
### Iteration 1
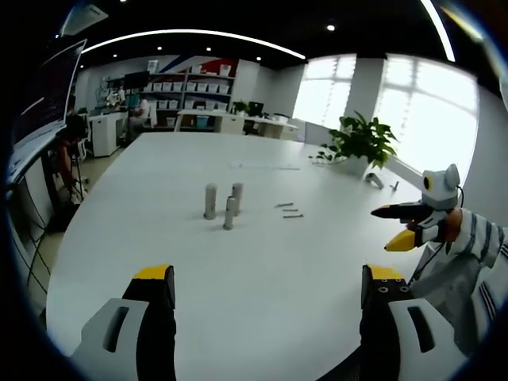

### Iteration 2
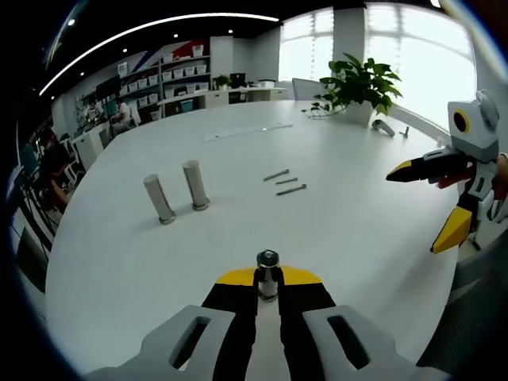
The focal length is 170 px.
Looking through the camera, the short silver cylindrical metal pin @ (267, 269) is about 9.8 centimeters away.
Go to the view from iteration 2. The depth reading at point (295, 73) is 307.9 centimeters.
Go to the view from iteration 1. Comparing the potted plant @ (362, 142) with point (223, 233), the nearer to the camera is point (223, 233).
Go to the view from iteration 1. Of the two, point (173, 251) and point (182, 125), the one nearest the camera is point (173, 251).
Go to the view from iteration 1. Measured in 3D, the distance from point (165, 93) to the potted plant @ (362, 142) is 535.4 centimeters.
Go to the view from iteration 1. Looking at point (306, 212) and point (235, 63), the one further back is point (235, 63).
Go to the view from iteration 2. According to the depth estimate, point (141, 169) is 30.5 centimeters from the camera.
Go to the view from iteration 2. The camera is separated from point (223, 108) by 82.5 centimeters.
